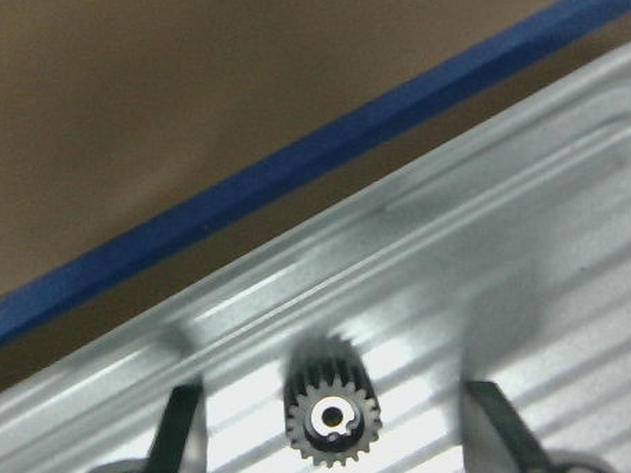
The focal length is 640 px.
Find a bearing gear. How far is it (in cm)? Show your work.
Position in the image: (332, 411)
Opposite edges: (320, 341), (339, 461)
Apparent size = √((339 - 320)² + (461 - 341)²) = 121 px
Physical size ≈ 2.7 cm
Distance = focal length · physical size / apparent size = 640 · 2.7 / 121 = 14.3 cm
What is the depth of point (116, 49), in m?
0.149
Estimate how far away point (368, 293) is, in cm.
15.2
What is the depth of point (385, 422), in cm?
15.5
